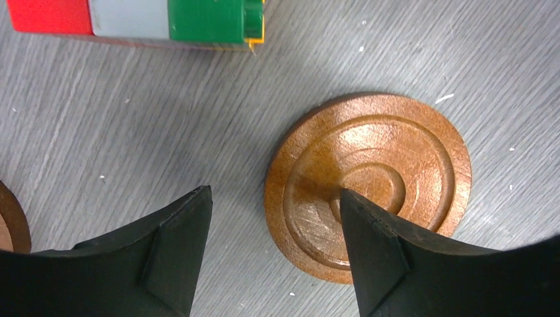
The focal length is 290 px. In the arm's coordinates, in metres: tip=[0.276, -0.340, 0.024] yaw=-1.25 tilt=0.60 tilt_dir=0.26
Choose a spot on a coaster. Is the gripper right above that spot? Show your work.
Coaster: pixel (374, 144)
Where the gripper would land: (275, 194)
Error right in the picture ≈ 0.049 m
Error up in the picture ≈ 0.027 m
Picture right, in the arm's axes = (cos(yaw), sin(yaw)) = (cos(-1.25), sin(-1.25)) = (0.315, -0.949)
Picture up, in the arm's axes = (-sin(yaw), cos(yaw)) = (0.949, 0.315)
Move = error right · picture right + error up · picture up = 0.049 · (0.315, -0.949) + 0.027 · (0.949, 0.315) = (0.041, -0.038) m
Goal = tip + move = (0.276, -0.340) + (0.041, -0.038) = (0.317, -0.378) m
Distance to move = √(0.041² + (-0.038)²) = 0.056 m
Lined up (within 0.02 m)? 0.056 ≥ 0.02, so no
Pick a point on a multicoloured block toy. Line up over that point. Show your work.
Multicoloured block toy: pixel (218, 24)
Where the gripper would land: (275, 194)
Error right in the picture ≈ -0.016 m
Error up in the picture ≈ 0.072 m
Picture right, in the arm's axes = (cos(yaw), sin(yaw)) = (cos(-1.25), sin(-1.25)) = (0.315, -0.949)
Picture up, in the arm's axes = (-sin(yaw), cos(yaw)) = (0.949, 0.315)
Move = error right · picture right + error up · picture up = -0.016 · (0.315, -0.949) + 0.072 · (0.949, 0.315) = (0.063, 0.038) m
Goal = tip + move = (0.276, -0.340) + (0.063, 0.038) = (0.339, -0.302) m
Distance to move = √(0.063² + 0.038²) = 0.074 m
Lined up to begin with (within 0.02 m)? 0.074 ≥ 0.02, so no
